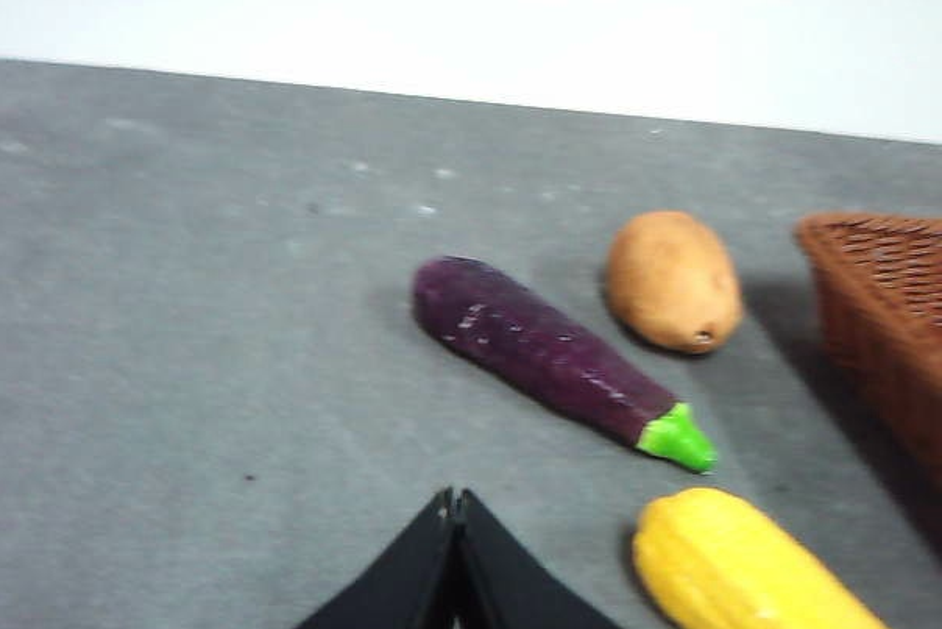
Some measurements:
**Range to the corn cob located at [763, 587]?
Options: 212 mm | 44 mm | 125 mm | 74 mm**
212 mm

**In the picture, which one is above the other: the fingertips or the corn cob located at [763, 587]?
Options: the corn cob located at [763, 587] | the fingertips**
the fingertips

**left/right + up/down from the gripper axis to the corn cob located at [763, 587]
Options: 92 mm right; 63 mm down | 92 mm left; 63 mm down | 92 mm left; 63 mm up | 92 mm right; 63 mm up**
92 mm right; 63 mm down

